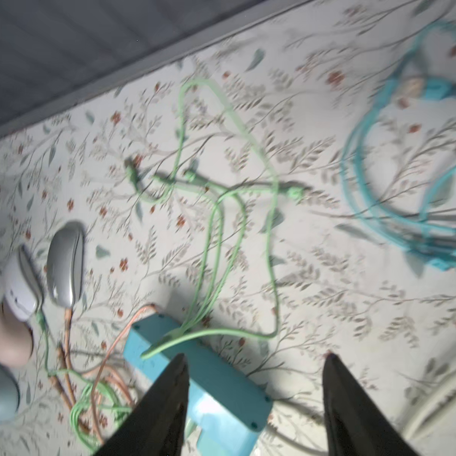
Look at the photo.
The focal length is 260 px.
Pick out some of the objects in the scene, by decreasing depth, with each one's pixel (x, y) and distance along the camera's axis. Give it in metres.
white computer mouse: [23, 295]; 0.396 m
gray computer mouse: [64, 271]; 0.357 m
green cable: [121, 412]; 0.325 m
green cable: [216, 193]; 0.294 m
blue box: [231, 412]; 0.221 m

